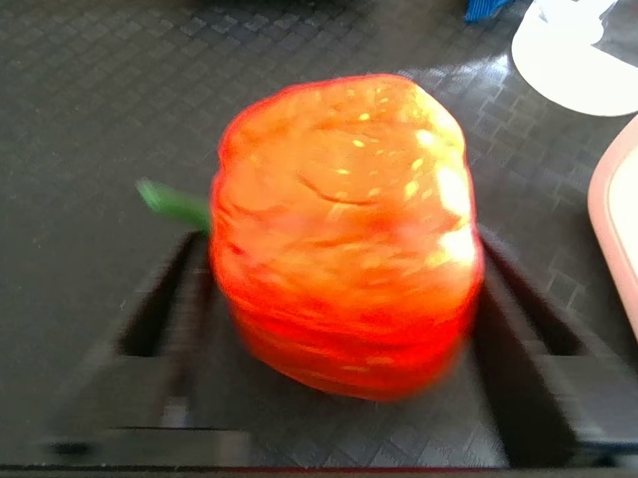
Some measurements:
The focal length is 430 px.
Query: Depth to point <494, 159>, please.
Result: Approximately 0.183m
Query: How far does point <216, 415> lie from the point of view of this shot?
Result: Approximately 0.129m
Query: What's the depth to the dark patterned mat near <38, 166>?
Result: Approximately 0.161m
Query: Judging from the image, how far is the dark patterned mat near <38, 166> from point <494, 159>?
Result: Approximately 0.182m
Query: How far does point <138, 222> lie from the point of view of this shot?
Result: Approximately 0.156m
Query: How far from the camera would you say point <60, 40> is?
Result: Approximately 0.190m
